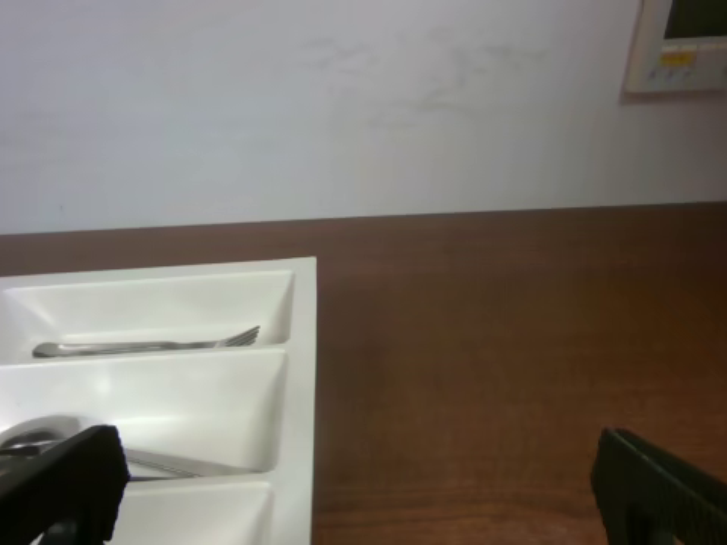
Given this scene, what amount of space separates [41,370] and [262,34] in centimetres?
39.4

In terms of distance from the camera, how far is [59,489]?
0.075m

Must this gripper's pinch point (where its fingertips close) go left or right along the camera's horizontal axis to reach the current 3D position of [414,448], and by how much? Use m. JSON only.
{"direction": "right", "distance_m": 0.034}

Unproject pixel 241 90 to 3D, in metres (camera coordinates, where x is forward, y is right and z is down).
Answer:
(0.547, -0.137, -0.205)

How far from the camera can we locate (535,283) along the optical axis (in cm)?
47.6

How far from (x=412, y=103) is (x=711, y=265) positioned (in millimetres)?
353

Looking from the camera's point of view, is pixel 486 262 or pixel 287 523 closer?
pixel 287 523

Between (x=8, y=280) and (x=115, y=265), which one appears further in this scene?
(x=115, y=265)

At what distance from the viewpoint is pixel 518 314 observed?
1.422 ft

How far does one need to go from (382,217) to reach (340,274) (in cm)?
15.2

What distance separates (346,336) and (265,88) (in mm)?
309

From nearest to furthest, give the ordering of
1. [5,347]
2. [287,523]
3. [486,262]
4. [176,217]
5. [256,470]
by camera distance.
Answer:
[287,523]
[256,470]
[5,347]
[486,262]
[176,217]

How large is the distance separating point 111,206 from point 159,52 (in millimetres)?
200

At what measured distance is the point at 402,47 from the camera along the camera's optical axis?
53.3cm

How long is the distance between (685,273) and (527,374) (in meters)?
0.241

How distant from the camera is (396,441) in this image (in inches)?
12.37

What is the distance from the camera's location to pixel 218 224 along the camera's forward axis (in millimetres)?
621

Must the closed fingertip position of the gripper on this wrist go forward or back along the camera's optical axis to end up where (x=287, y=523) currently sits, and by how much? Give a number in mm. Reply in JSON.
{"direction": "forward", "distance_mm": 120}

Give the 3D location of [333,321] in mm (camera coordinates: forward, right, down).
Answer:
(431, -26, 43)

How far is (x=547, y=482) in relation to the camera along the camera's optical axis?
286mm

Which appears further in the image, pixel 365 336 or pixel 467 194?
pixel 467 194

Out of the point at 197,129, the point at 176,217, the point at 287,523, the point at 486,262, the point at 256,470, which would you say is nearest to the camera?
the point at 287,523

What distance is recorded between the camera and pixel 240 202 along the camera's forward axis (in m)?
0.611

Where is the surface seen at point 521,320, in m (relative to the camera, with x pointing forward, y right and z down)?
(0.424, 0.135, 0.041)

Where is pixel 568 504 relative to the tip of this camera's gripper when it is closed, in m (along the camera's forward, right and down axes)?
(0.178, 0.116, 0.094)

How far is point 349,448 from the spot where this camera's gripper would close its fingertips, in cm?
22.8

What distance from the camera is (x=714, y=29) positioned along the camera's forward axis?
0.534 meters
